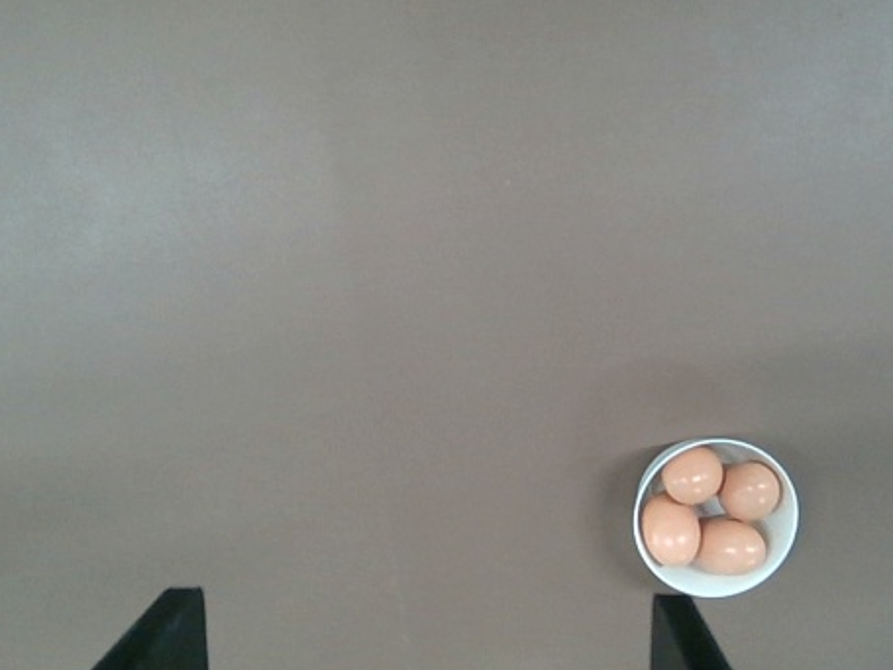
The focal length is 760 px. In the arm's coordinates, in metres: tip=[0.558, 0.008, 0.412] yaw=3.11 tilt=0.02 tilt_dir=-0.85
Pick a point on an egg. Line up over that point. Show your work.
Egg: pixel (670, 525)
Spot straight below the gripper: (473, 357)
Offset right in the picture ≈ 0.140 m
Offset up in the picture ≈ -0.118 m
Picture right, in the arm's axes = (cos(yaw), sin(yaw)) = (cos(3.11), sin(3.11)) = (-1.000, 0.032)
Picture up, in the arm's axes = (-sin(yaw), cos(yaw)) = (-0.032, -1.000)
Move = offset right × picture right + offset up × picture up = 0.140 × (-1.000, 0.032) + (-0.118) × (-0.032, -1.000) = (-0.136, 0.122) m
New position = tip + move = (0.558, 0.008) + (-0.136, 0.122) = (0.422, 0.130) m
Distance to move = √((-0.136)² + 0.122²) = 0.183 m
Lined up before the move (within 0.02 m)? 0.183 ≥ 0.02, so no
